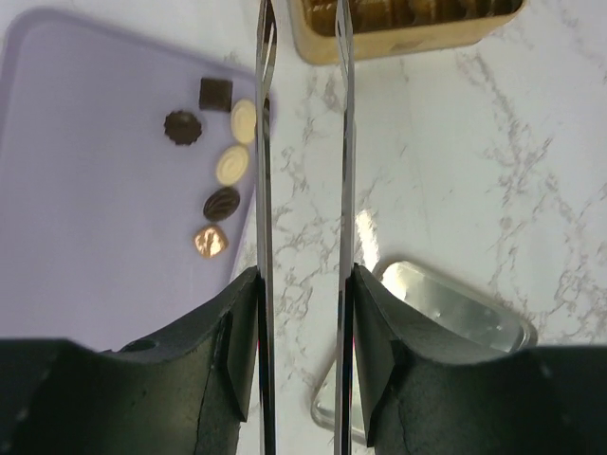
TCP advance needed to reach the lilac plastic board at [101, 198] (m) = 0.146
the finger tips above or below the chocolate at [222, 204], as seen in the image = below
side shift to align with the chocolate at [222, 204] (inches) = left by 2.9
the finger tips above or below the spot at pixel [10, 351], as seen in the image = above
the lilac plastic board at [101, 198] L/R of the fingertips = left
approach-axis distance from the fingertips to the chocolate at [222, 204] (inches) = 5.6
